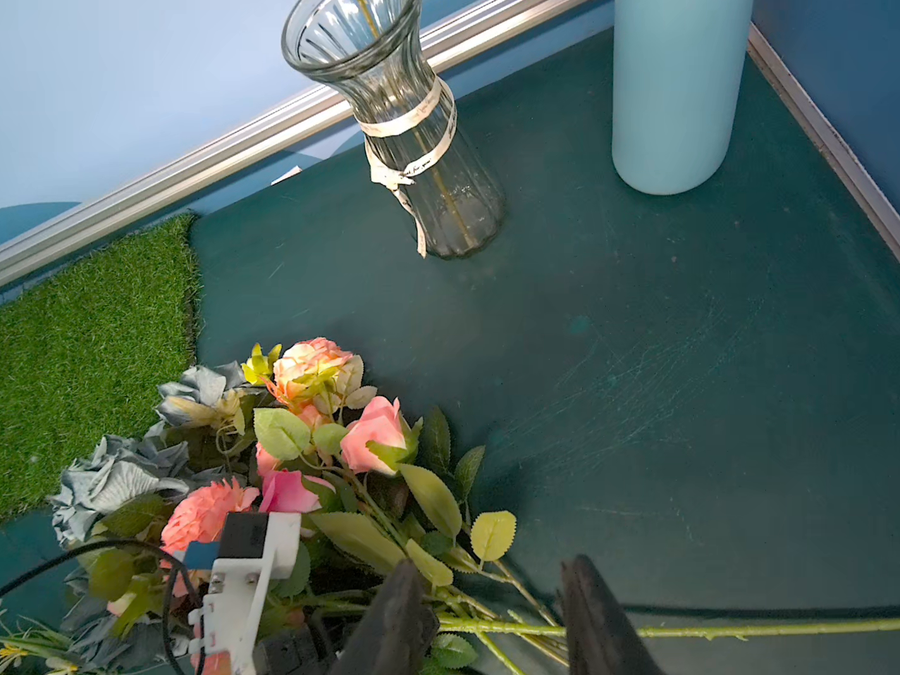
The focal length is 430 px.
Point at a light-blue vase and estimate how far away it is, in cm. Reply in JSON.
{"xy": [679, 30], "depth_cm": 26.5}
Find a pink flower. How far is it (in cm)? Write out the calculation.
Location: (379, 426)
Edges: (347, 432), (405, 438)
Size in the image = √((405 - 347)² + (438 - 432)²) = 58 px
True size ≈ 4.7 cm
Depth = focal length × true size / size in the image = 430 × 4.7 / 58 = 34.8 cm
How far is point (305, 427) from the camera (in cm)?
37.1
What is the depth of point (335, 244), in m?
0.510
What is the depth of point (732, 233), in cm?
36.9
